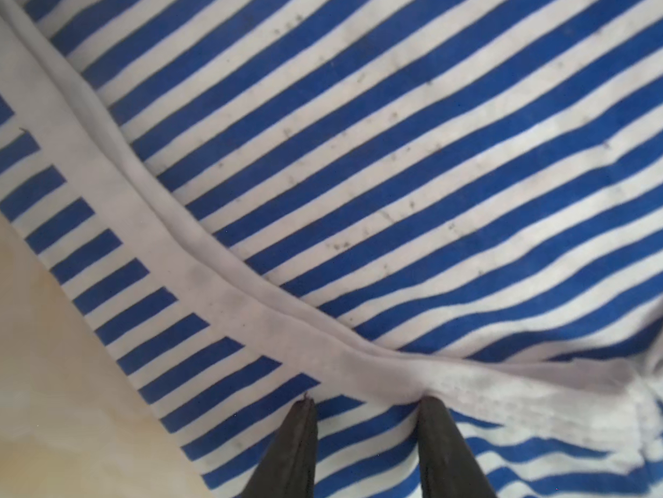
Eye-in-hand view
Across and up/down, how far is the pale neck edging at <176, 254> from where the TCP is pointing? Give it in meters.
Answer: left: 0.046 metres, up: 0.040 metres
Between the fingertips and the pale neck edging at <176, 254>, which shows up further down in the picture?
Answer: the fingertips
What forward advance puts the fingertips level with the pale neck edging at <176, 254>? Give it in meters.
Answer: ~0.018 metres
